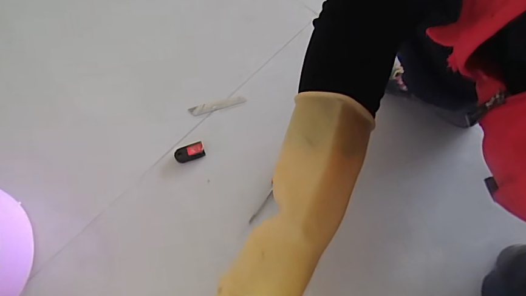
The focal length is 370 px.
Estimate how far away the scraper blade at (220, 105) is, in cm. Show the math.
Edge pixels: (189, 113), (245, 98)
True span ≈ 10.8 cm
Apparent span = sqrt((245 - 189)^2 + (113 - 98)^2) = 58 px
Depth = focal length * true span / apparent span = 370 * 10.8 / 58 = 68.9 cm
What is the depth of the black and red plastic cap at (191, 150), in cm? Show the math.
Edge pixels: (174, 157), (203, 147)
True span ≈ 5.4 cm
Apparent span = sqrt((203 - 174)^2 + (157 - 147)^2) = 31 px
Depth = focal length * true span / apparent span = 370 * 5.4 / 31 = 64.5 cm
